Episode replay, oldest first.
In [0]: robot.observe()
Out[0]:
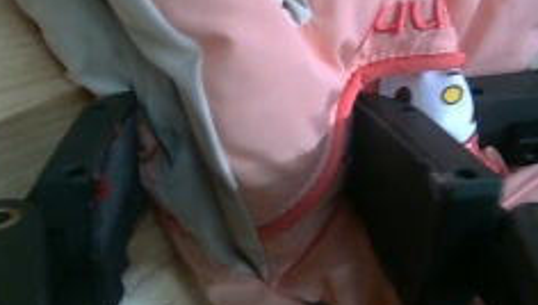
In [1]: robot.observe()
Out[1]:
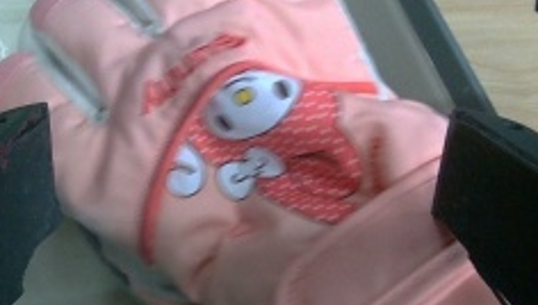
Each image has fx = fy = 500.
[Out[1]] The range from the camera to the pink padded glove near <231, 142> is 10.9 cm.
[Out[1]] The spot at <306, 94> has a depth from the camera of 11.0 cm.
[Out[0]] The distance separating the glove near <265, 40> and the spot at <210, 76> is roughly 1.1 cm.
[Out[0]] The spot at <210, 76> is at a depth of 8.1 cm.
